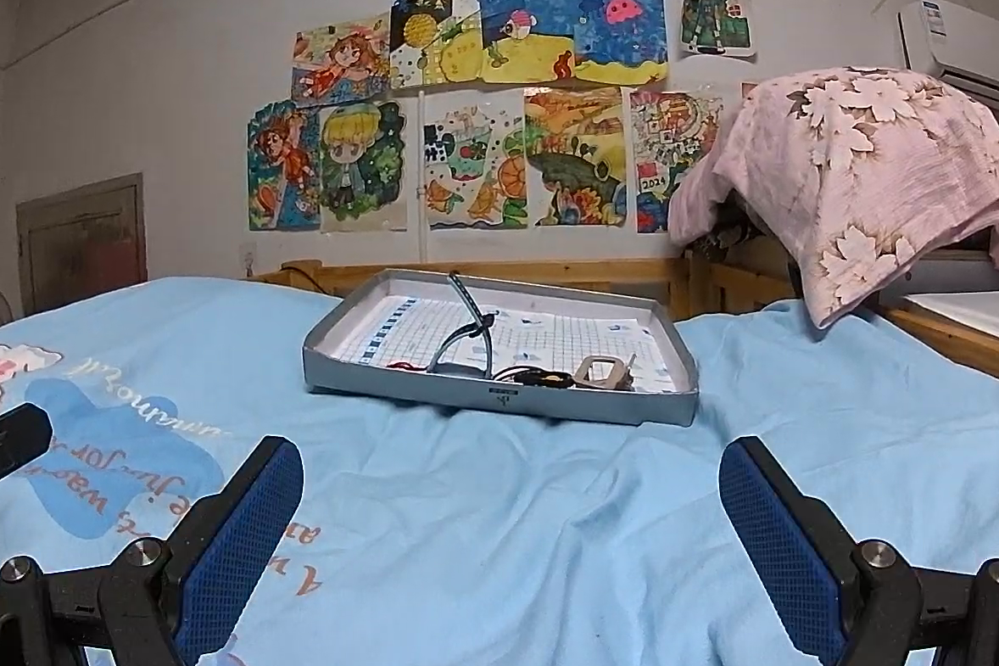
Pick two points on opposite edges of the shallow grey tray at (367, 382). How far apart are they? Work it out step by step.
True size: about 37.4 cm
Edges: (314, 326), (695, 366)
Size in pixels = sqrt((695 - 314)^2 + (366 - 326)^2) = 383 px
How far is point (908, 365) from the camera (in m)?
0.346
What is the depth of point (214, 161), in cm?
139.5
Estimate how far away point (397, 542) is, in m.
0.253
